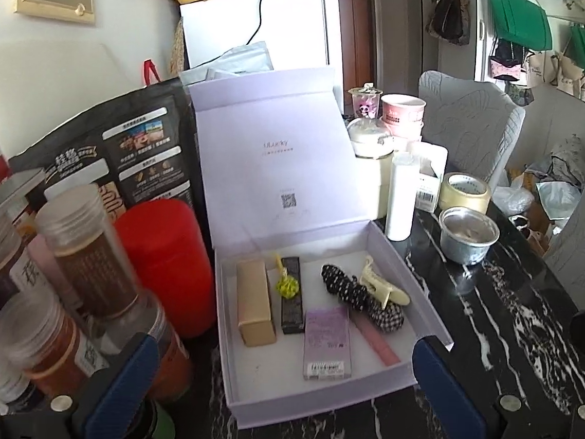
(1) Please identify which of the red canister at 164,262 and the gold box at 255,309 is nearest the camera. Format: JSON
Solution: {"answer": "red canister"}
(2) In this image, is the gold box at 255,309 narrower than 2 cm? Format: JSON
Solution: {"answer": false}
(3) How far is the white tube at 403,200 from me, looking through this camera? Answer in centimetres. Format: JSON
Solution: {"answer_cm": 44.1}
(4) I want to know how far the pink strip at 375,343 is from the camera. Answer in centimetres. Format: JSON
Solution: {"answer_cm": 32.8}
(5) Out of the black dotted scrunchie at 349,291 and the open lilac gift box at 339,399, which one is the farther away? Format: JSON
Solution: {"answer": "black dotted scrunchie"}
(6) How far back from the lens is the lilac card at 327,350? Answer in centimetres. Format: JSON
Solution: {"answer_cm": 32.2}
